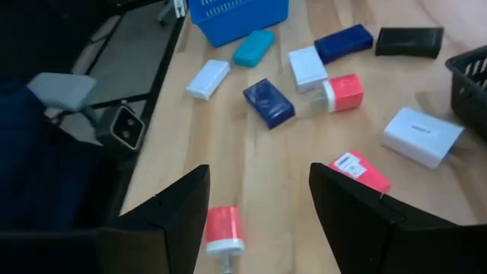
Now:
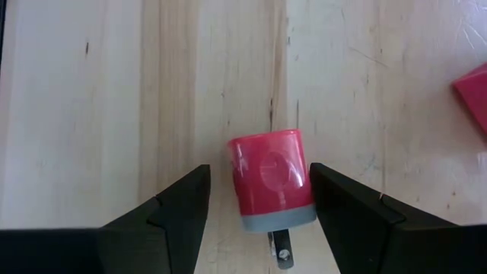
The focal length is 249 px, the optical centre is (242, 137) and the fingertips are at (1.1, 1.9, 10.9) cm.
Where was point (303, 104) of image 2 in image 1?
[250, 201]
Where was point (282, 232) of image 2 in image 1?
[234, 258]
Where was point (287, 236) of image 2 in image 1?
[237, 261]
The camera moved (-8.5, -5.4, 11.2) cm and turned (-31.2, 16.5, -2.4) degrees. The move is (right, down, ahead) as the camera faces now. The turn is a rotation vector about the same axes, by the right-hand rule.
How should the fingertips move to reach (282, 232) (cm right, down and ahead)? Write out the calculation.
Match in image 1: (234, 258)
Lens distortion: small
Without the rotation = (234, 258) rotated by (31.2, -16.5, 2.4) degrees = (160, 113)
Disparity in x = 160 - 282 = -122 px
Pixels from centre = 160 - 242 = -82 px
Depth = (focal length * move right - pixels from centre * move ahead) / disparity = (249 * (-8.5) - (-82) * 11.2) / (-122) = (-2116.5 - (-918.4)) / (-122) = -1198.1 / (-122) = 9.8 cm
Right of the camera = (x - centre x) * depth / focal length = (282 - 242) * 9.8 / 249 = 1.6 cm
Down from the camera = (y - centre y) * depth / focal length = (232 - 137) * 9.8 / 249 = 3.7 cm
From the fingertips = (right, down, depth) - fingertips = (1.6, 3.7, 9.8) - (1.1, 1.9, 10.9) = (0.5, 1.8, -1.1) cm
Is that point where the fingertips would close? maybe
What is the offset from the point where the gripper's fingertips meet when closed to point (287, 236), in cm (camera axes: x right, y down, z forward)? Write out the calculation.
Match in image 1: (237, 261)
Lens distortion: small
Without the rotation = (237, 261) rotated by (31.2, -16.5, 2.4) degrees = (163, 116)
Disparity in x = 163 - 287 = -124 px
Pixels from centre = 163 - 242 = -79 px
Depth = (focal length * move right - pixels from centre * move ahead) / disparity = (249 * (-8.5) - (-79) * 11.2) / (-124) = (-2116.5 - (-884.8)) / (-124) = -1231.7 / (-124) = 9.9 cm
Right of the camera = (x - centre x) * depth / focal length = (287 - 242) * 9.9 / 249 = 1.8 cm
Down from the camera = (y - centre y) * depth / focal length = (236 - 137) * 9.9 / 249 = 3.9 cm
From the fingertips = (right, down, depth) - fingertips = (1.8, 3.9, 9.9) - (1.1, 1.9, 10.9) = (0.7, 2.0, -1.0) cm
Is that point where the fingertips would close? maybe
